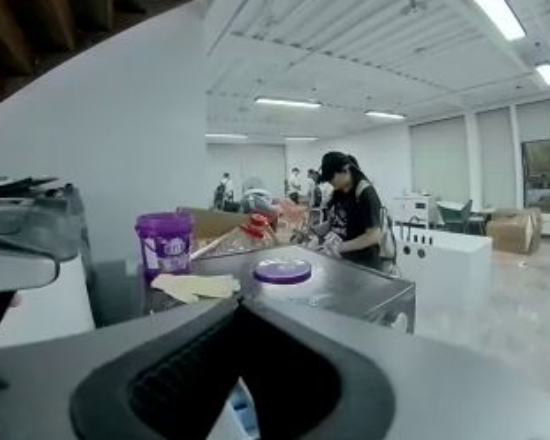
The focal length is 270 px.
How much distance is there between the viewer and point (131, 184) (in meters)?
1.59

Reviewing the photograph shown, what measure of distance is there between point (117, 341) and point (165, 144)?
5.989ft

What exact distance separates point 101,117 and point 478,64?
461.7 cm

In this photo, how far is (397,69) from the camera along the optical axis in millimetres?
3417

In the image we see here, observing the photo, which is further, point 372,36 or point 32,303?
point 372,36

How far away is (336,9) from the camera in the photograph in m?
1.98

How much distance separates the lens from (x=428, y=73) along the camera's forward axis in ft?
11.39

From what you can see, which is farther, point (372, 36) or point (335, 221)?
point (372, 36)

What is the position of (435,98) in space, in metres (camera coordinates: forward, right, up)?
(4.240, 2.978, 2.075)

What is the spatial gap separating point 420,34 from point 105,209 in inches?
136.41

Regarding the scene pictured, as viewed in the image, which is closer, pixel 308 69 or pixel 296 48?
pixel 296 48

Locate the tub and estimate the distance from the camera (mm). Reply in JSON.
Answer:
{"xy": [163, 244], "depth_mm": 678}

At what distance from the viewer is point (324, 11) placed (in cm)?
199.7

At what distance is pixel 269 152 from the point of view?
5304 millimetres

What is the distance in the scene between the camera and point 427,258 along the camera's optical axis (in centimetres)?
295.0

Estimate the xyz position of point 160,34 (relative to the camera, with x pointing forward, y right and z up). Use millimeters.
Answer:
(1458, -777, 1267)

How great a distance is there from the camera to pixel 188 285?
0.64m

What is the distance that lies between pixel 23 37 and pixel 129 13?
0.72 metres

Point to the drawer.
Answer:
(236, 410)
